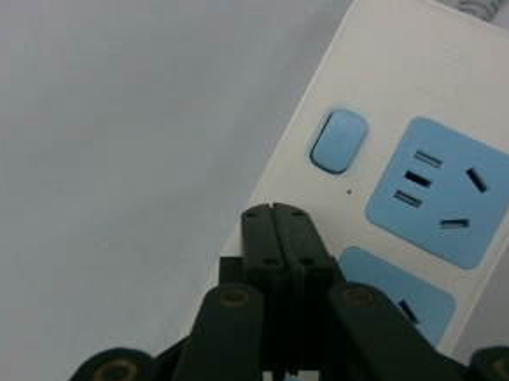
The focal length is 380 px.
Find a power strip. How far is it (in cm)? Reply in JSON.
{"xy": [422, 135], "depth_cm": 10.8}
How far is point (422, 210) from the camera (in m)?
0.107
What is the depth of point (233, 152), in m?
0.146
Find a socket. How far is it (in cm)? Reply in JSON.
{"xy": [450, 180], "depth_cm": 10.7}
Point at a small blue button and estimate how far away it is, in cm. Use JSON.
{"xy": [345, 126], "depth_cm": 11.0}
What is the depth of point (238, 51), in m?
0.148
